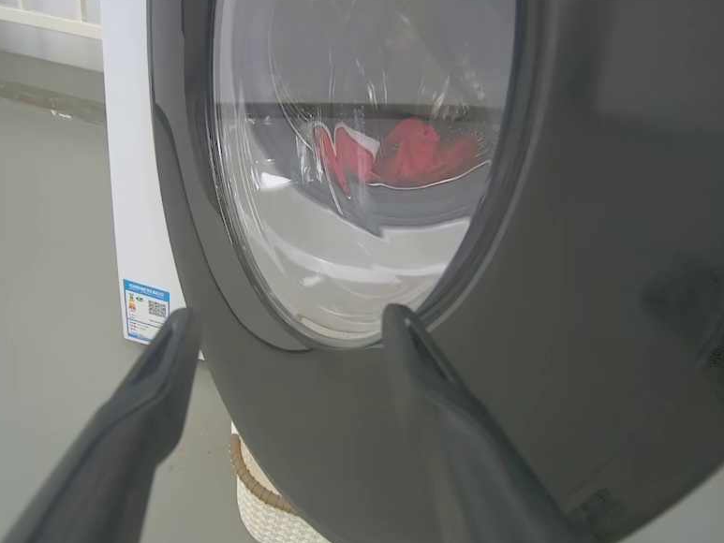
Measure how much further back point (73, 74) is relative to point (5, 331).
38.1 cm
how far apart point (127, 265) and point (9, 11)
75.8 cm
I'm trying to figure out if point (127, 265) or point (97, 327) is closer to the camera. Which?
point (127, 265)
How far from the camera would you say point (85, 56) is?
96.5 cm
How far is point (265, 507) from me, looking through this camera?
42.5 cm
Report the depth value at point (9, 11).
83.0 cm
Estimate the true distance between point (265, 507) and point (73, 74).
107.0 cm
